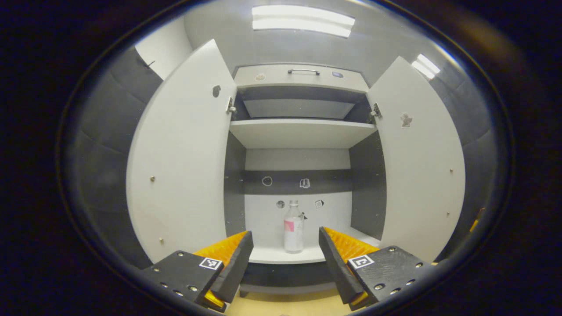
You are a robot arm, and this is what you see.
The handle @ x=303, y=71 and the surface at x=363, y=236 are 31.4 in apart.
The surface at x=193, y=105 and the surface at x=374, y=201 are 24.5 in apart.
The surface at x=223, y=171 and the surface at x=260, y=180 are 11.8 in apart.
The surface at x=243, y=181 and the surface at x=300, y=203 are 11.4 in apart.
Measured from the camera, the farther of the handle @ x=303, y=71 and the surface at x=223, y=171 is the handle @ x=303, y=71.
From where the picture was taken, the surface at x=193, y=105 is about 8.3 in away.
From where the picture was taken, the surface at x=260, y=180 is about 25.5 in away.
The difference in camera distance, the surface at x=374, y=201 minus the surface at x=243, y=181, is -7.7 in.
